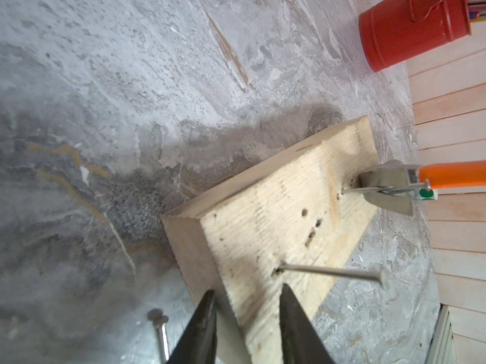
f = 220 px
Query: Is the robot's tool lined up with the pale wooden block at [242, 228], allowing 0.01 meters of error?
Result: No.
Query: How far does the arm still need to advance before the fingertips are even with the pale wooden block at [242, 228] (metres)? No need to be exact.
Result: 0.01 meters.
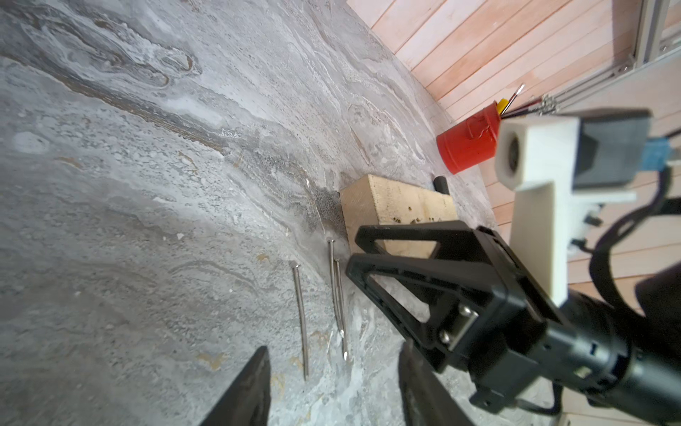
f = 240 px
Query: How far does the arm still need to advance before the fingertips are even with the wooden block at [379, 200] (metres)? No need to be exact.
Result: 0.13 meters.
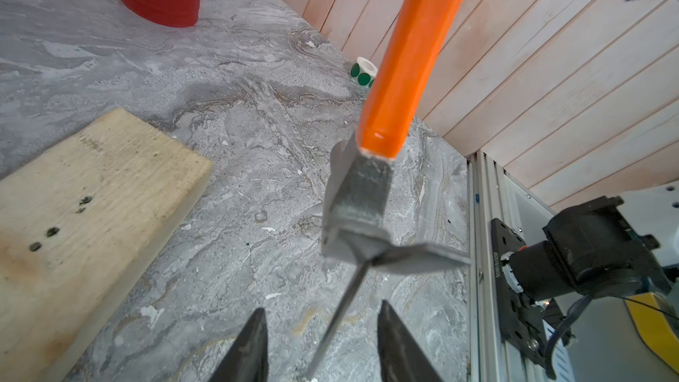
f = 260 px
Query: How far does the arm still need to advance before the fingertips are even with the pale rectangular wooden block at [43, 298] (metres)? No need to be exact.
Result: 0.02 meters.
